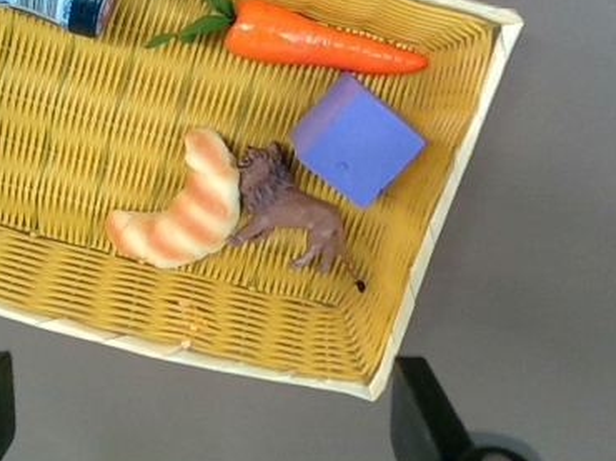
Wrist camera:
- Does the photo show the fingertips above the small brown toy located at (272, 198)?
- no
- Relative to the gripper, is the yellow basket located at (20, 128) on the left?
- yes
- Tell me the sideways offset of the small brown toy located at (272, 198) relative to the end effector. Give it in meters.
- right by 0.028 meters
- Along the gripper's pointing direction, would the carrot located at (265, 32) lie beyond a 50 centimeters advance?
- no
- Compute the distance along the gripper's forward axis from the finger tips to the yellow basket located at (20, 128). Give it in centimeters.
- 32.7 centimeters
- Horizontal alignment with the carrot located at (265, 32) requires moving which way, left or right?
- right
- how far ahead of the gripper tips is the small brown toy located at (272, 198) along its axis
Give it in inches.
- 11.8 inches
